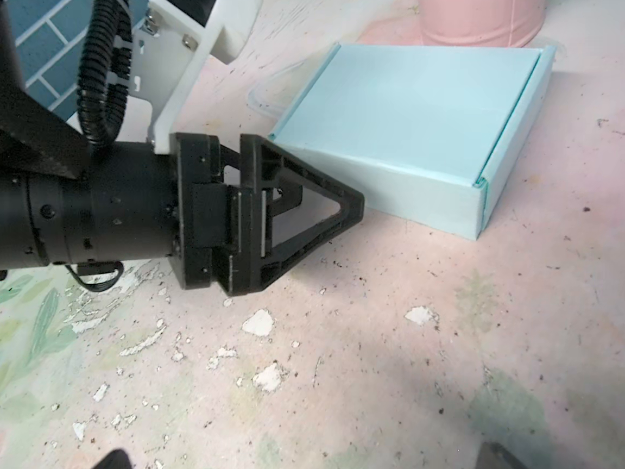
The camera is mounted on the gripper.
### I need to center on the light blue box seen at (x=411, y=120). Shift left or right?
right

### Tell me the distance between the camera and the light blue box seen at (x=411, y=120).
22.7 centimeters

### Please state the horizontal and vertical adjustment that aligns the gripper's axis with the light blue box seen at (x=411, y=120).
right by 7.2 centimeters and up by 5.4 centimeters

